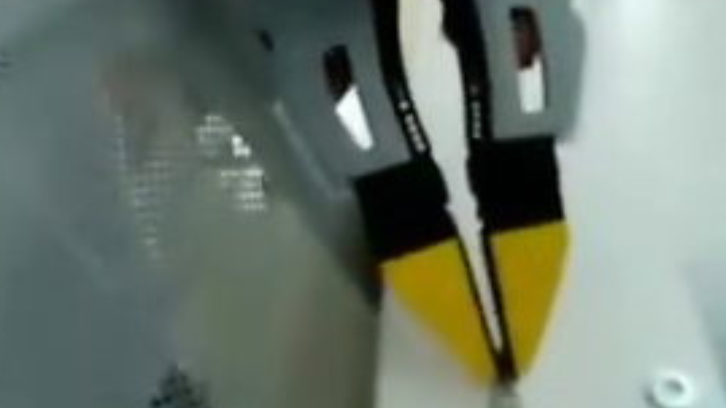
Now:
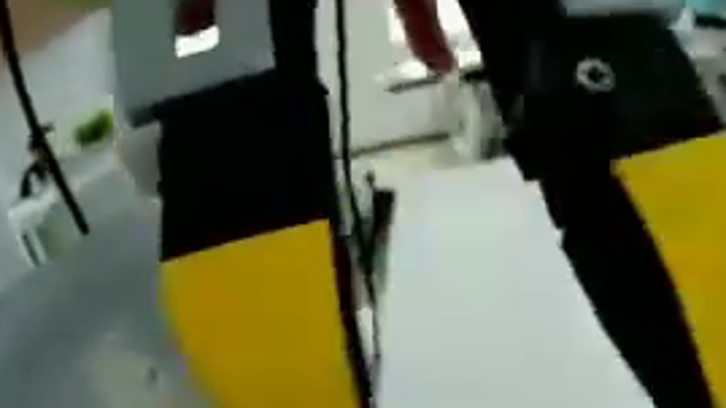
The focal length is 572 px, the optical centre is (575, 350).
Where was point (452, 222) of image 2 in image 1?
hidden
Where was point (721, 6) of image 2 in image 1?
out of view
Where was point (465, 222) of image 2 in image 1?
hidden
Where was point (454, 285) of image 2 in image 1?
hidden
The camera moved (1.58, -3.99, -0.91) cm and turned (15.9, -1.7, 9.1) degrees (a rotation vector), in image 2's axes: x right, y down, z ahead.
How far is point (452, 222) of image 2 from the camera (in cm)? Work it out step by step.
In image 1: hidden, so can't triangulate
Depth ≈ 49.5 cm
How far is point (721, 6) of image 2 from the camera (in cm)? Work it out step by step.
In image 1: out of view, so can't triangulate
Depth ≈ 145.7 cm
